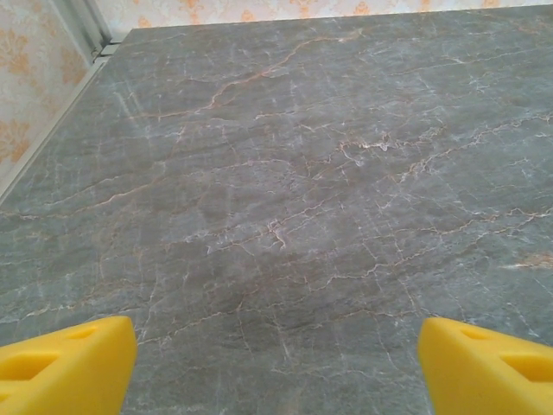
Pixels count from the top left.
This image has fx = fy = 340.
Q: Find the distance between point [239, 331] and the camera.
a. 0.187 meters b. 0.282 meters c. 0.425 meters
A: a. 0.187 meters
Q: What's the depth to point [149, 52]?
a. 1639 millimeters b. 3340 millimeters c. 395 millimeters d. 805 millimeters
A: c. 395 millimeters
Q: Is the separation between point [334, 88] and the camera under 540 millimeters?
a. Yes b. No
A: a. Yes
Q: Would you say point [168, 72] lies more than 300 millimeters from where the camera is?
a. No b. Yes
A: b. Yes
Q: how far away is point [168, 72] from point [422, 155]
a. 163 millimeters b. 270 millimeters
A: b. 270 millimeters
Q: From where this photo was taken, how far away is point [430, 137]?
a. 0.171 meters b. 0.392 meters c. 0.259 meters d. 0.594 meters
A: c. 0.259 meters
